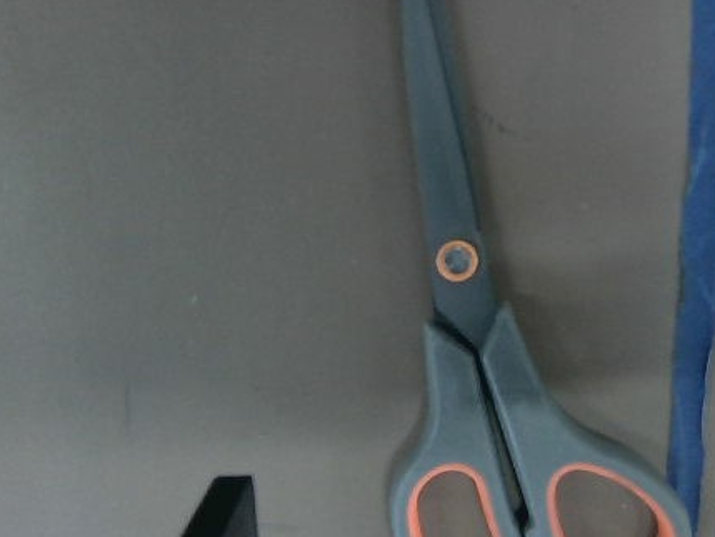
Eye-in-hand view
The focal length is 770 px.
Tell me the distance between the camera and the surface at (175, 205).
A: 137 mm
B: 206 mm
B
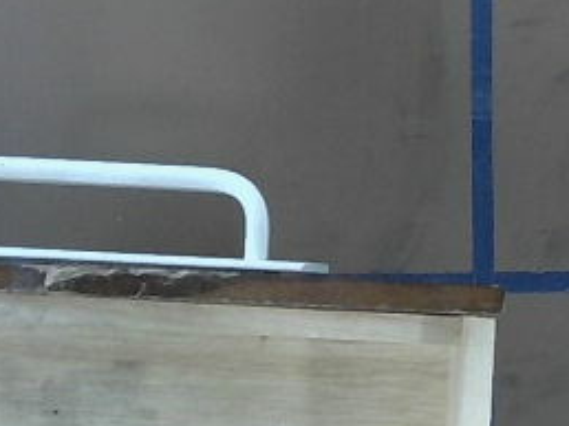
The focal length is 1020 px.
Tell me the distance between the camera and the surface at (106, 98).
A: 224 mm
B: 488 mm
B
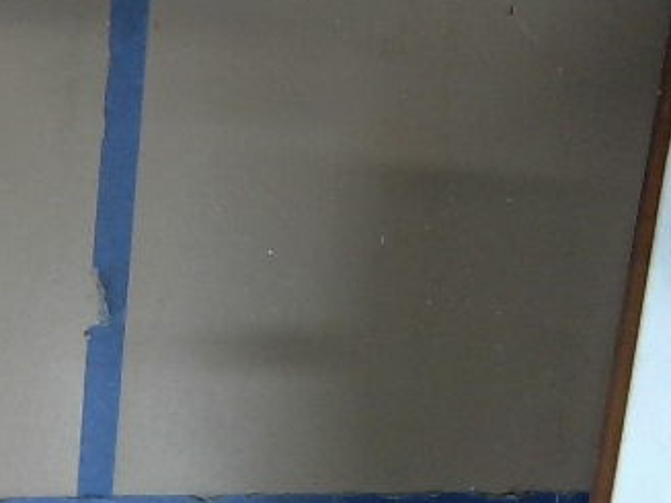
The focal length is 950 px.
Tell me the distance between the camera and the surface at (267, 454).
A: 283 mm
B: 496 mm
A
